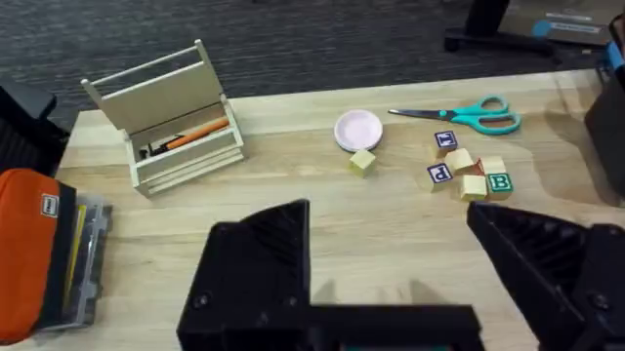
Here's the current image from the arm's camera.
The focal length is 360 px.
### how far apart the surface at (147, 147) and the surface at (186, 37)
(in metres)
1.845 meters or so.

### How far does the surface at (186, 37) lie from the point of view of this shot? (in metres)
It's roughly 2.216 meters from the lens.

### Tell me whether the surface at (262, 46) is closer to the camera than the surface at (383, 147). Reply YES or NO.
NO

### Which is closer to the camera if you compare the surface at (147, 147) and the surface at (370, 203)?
It's the surface at (370, 203).

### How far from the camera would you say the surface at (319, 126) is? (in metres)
The surface at (319, 126) sits about 0.636 meters away.

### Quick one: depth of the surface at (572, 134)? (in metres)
Close to 0.571 meters.

